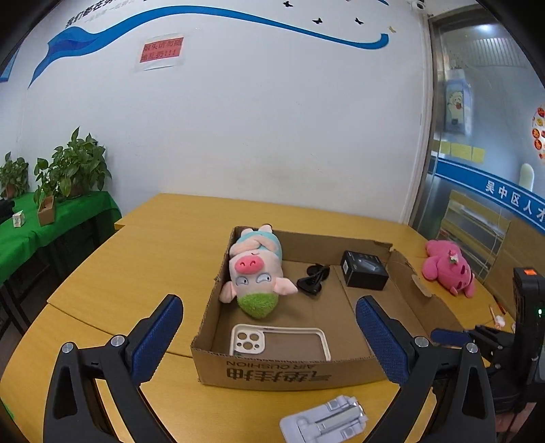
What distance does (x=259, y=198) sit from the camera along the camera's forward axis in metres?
0.967

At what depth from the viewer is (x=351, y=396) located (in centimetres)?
22.1

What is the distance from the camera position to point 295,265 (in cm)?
51.8

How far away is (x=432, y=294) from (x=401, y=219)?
2.824 ft

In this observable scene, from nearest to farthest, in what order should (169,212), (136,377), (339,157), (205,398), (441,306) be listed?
(136,377), (205,398), (441,306), (169,212), (339,157)

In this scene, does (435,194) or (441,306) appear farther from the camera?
(435,194)

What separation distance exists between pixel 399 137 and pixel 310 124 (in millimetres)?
493

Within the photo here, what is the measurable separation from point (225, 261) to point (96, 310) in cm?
27.5

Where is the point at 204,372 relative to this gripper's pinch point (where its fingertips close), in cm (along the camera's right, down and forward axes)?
(-7.9, 13.4, 7.6)

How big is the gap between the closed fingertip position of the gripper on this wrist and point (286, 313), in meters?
0.263

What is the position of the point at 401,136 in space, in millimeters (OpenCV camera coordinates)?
(688, -509, 857)

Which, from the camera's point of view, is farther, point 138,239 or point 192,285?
point 138,239

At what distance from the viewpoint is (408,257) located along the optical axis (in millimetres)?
661

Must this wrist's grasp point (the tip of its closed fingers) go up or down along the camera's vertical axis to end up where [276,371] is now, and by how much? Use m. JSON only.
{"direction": "down", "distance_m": 0.121}

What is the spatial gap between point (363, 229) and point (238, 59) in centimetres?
94.6

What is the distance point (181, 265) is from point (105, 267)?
19.9 cm

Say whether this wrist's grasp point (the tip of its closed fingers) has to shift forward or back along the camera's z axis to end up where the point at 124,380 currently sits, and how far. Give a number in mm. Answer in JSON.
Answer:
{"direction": "back", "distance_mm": 88}

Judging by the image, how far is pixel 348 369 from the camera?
0.211m

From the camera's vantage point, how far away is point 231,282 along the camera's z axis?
355 millimetres

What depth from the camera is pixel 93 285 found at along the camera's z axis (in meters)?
0.324

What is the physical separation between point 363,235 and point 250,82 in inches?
31.79

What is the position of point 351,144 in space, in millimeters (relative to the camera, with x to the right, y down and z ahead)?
(388, -421, 877)

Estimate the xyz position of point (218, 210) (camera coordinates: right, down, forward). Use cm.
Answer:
(-20.0, -9.2, 80.6)

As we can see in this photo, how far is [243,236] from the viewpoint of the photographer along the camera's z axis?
1.377ft

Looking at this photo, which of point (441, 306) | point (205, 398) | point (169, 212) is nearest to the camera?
point (205, 398)

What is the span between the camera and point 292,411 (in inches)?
7.93

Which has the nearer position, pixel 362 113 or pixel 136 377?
pixel 136 377
